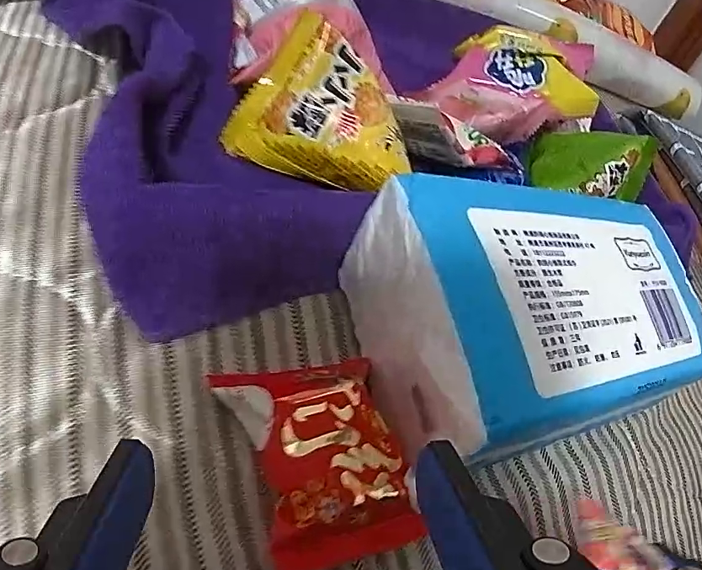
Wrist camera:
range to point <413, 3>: 326 millimetres.
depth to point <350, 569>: 143 millimetres.
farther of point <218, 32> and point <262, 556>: Point <218, 32>.
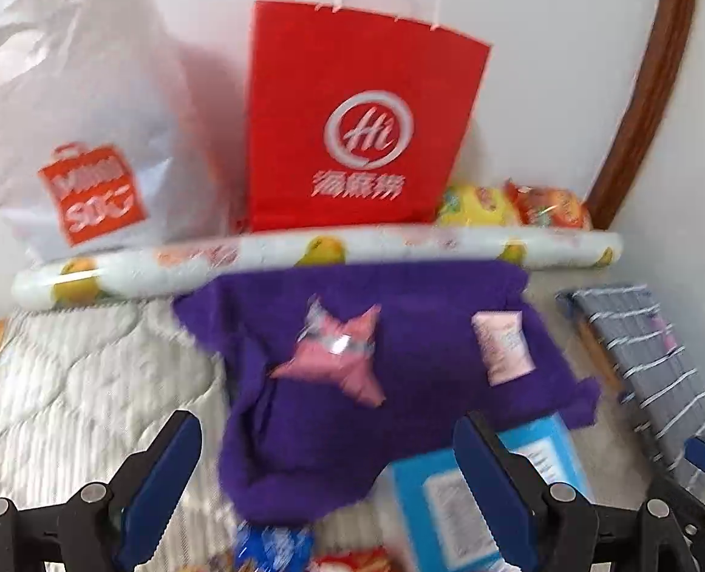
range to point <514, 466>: 78 millimetres.
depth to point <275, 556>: 179 millimetres.
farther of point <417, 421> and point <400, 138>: Point <400, 138>.
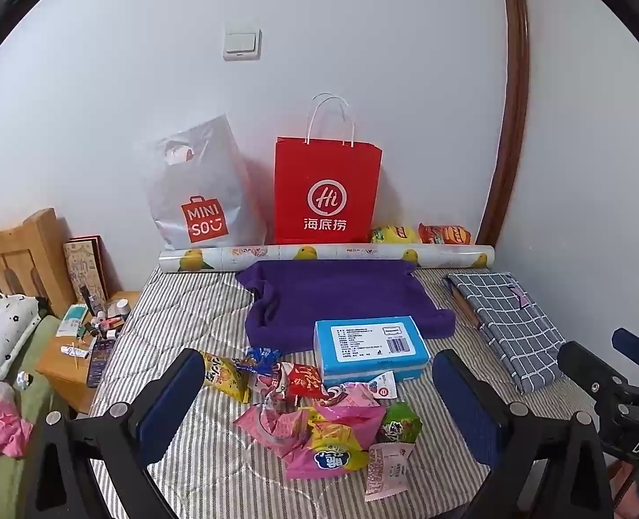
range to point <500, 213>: 761 millimetres.
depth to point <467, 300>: 530 millimetres.
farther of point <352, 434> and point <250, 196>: Point <250, 196>.
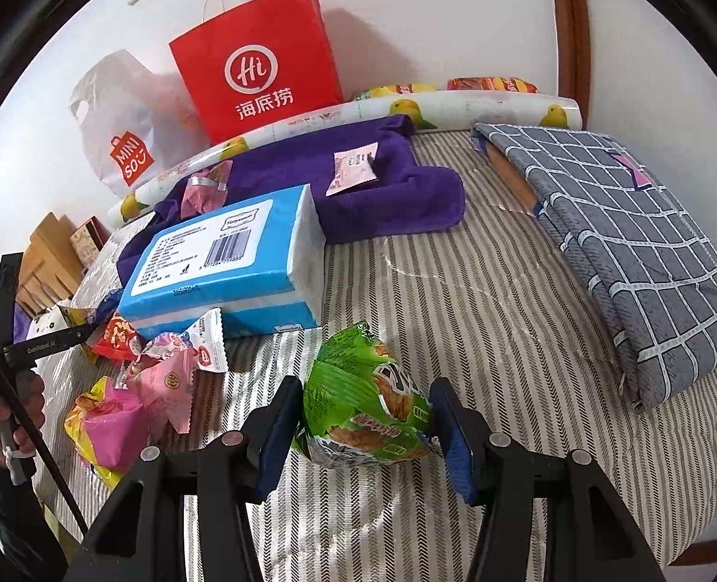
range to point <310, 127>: 354 millimetres.
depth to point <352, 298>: 195 millimetres.
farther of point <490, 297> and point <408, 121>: Point <408, 121>.
